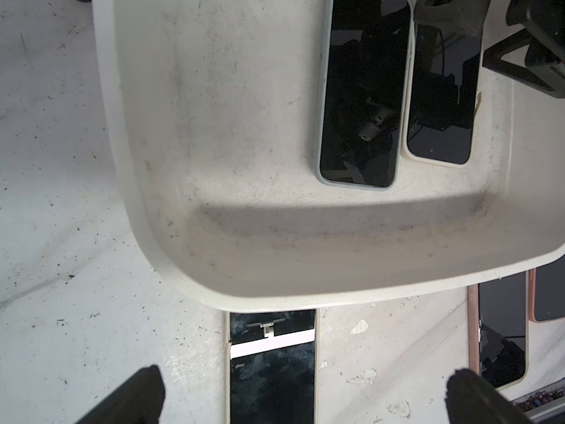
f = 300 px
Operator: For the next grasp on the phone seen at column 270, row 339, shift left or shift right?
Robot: left
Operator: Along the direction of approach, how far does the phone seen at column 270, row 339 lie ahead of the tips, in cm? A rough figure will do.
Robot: 11
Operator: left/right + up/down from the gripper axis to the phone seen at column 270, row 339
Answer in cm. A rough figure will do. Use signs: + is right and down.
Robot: [-3, 10]
